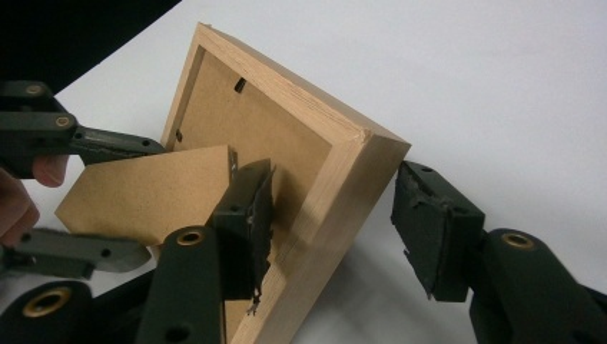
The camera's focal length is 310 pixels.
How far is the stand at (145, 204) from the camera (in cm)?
13.1
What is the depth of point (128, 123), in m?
0.30
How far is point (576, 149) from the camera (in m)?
0.15
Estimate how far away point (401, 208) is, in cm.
9.7
